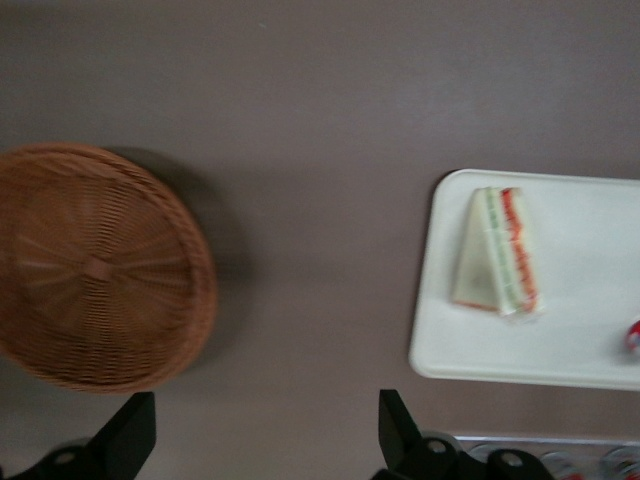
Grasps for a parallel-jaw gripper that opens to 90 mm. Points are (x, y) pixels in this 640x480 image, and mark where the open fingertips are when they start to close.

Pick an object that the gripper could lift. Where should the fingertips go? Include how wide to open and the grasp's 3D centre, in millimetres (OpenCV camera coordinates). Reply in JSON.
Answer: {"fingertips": [[510, 325], [535, 238]], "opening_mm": 89, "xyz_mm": [189, 37, 366]}

